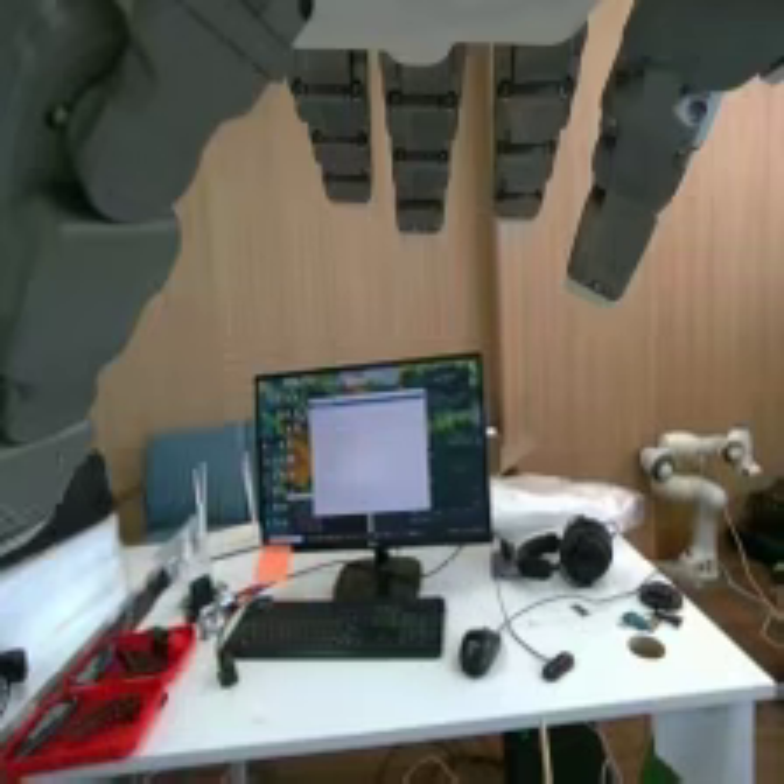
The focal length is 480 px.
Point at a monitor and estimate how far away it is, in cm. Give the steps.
Position in the image: (372, 453)
Edges: (259, 477), (483, 466)
Span in the image = √((483 - 259)² + (477 - 466)²) = 224 px
Actual span ≈ 51.7 cm
Depth = focal length × actual span / span in the image = 480 × 51.7 / 224 = 110.8 cm
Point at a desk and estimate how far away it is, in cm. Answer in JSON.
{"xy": [523, 684], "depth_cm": 79.0}
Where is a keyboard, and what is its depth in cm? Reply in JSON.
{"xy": [337, 631], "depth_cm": 94.0}
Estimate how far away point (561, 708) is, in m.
0.737
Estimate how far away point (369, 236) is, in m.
2.654
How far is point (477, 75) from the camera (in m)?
2.626
